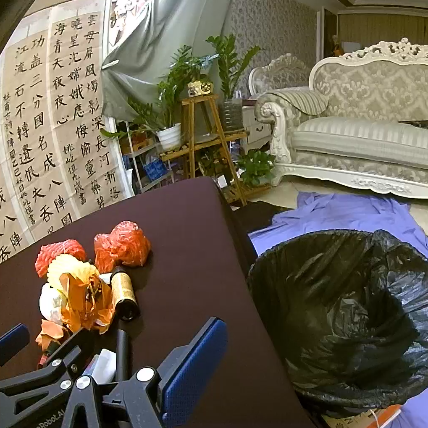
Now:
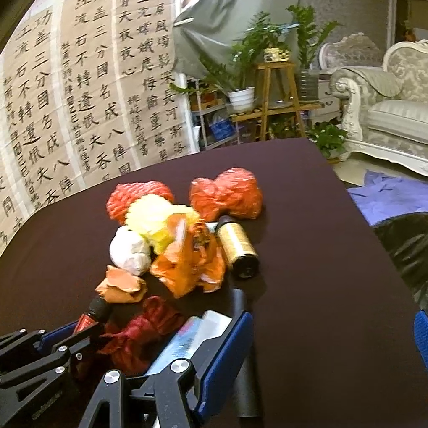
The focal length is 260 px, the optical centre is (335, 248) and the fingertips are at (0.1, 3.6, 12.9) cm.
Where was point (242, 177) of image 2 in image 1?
[128, 230]
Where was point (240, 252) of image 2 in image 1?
[121, 298]
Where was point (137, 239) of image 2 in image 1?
[56, 294]
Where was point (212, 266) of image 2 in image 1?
[104, 311]
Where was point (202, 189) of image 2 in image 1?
[101, 244]
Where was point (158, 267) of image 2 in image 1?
[64, 316]
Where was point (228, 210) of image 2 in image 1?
[120, 260]
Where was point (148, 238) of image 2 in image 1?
[63, 293]
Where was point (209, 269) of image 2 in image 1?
[100, 315]
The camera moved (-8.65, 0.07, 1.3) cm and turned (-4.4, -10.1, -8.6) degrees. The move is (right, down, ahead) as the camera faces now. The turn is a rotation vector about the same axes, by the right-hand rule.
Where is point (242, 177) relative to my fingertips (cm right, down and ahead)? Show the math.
In image 1: (128, 230)
Lens distortion: too large to triangulate
Depth by eye ≈ 23.3 cm
Right of the camera ≈ -8.9 cm
Down from the camera ≈ -6.8 cm
From the fingertips = (right, down, depth) − fingertips = (-8.9, -6.8, 23.3) − (0.1, 3.6, 12.9) = (-9.0, -10.4, 10.4) cm
Between the fingers? no
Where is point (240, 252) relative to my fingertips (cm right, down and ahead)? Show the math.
In image 1: (121, 298)
Lens distortion: too large to triangulate
Depth by eye ≈ 18.3 cm
Right of the camera ≈ -7.0 cm
Down from the camera ≈ 0.3 cm
From the fingertips = (right, down, depth) − fingertips = (-7.0, 0.3, 18.3) − (0.1, 3.6, 12.9) = (-7.1, -3.3, 5.4) cm
Between the fingers? no
